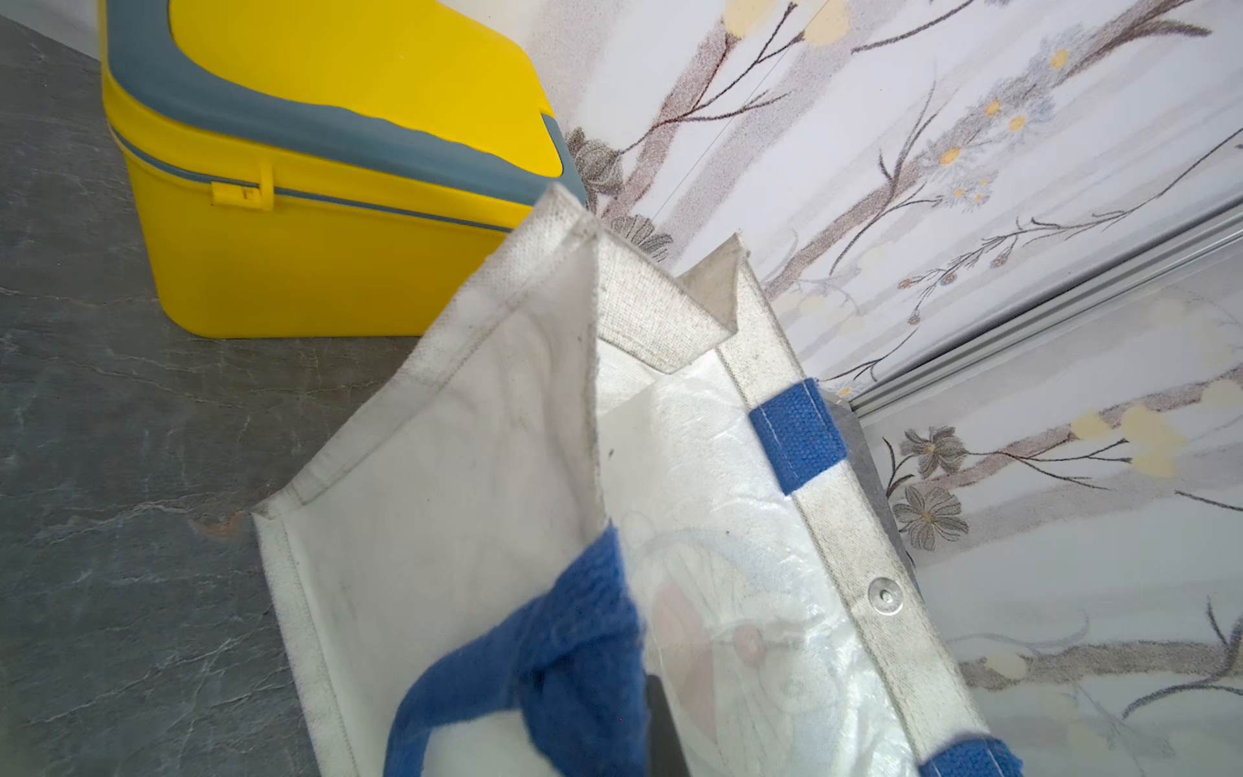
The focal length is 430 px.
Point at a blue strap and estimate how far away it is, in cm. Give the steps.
Position in the image: (792, 422)
Edge pixels: (766, 451), (831, 420)
Apparent span = √((831 - 766)² + (451 - 420)²) = 72 px
True span ≈ 3.4 cm
Depth = focal length × true span / apparent span = 430 × 3.4 / 72 = 20.3 cm
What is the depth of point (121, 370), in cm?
21.1
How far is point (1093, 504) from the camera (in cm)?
58.1
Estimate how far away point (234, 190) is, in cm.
17.4
